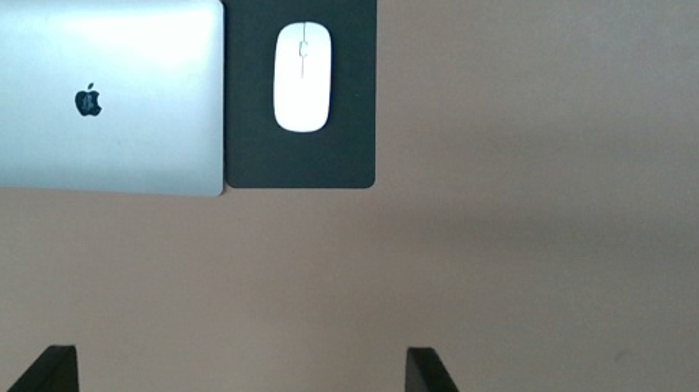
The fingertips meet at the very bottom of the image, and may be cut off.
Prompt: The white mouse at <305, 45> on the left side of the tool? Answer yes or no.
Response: no

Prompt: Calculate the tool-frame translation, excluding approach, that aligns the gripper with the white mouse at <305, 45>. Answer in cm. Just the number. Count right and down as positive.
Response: 3.9, -14.9

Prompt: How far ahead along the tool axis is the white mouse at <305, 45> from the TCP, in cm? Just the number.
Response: 42.0

